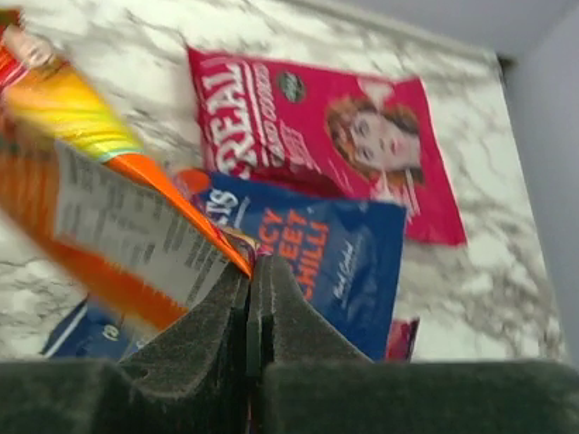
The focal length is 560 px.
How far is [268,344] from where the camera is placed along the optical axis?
8.8 cm

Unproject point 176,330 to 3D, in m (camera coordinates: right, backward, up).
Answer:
(-0.019, -0.093, -0.019)

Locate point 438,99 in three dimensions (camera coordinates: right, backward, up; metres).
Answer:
(0.173, -0.642, 0.137)

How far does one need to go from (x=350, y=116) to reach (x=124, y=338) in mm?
284

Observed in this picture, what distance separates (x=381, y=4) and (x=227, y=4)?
0.20 metres

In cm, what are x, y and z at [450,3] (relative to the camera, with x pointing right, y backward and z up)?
(19.5, -66.7, 26.0)

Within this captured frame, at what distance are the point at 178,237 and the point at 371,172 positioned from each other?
373mm

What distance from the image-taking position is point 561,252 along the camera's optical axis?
61.4 centimetres

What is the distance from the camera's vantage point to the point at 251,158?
1.395ft

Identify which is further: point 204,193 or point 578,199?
point 578,199

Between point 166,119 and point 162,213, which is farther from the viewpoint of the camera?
point 166,119

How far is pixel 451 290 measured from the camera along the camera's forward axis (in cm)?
51.9

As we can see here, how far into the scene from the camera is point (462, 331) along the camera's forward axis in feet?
1.65

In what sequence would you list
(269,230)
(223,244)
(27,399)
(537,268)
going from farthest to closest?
(537,268)
(269,230)
(223,244)
(27,399)

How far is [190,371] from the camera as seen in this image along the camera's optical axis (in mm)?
74

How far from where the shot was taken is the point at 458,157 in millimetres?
609

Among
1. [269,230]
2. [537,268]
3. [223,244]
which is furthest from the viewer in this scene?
[537,268]

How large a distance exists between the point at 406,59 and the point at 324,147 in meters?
0.24

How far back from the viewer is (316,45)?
1.998 ft

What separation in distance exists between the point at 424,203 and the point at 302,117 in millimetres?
137

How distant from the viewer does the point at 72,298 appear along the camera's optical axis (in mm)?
392

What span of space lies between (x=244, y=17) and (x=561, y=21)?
1.303 ft

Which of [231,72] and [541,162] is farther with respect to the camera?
[541,162]
